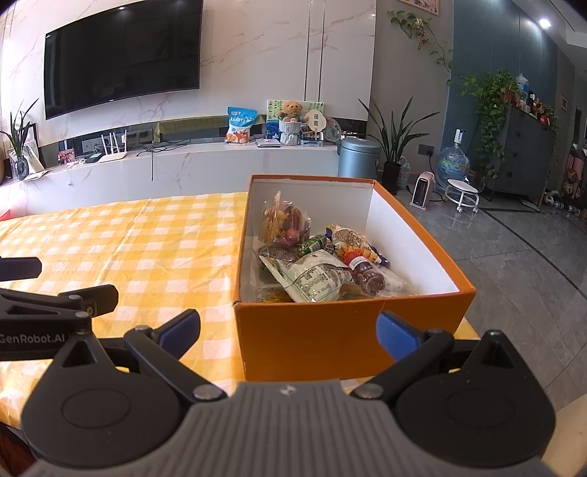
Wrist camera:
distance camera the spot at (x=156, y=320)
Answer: Approx. 0.30 m
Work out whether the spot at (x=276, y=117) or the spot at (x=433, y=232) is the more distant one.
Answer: The spot at (x=276, y=117)
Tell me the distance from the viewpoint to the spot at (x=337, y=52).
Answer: Approx. 1.49 m
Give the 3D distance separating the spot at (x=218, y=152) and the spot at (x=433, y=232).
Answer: Approx. 1.31 m
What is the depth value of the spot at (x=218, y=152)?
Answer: Approx. 1.50 m
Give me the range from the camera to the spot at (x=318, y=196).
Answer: Approx. 0.45 m
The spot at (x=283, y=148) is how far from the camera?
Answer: Approx. 1.59 m
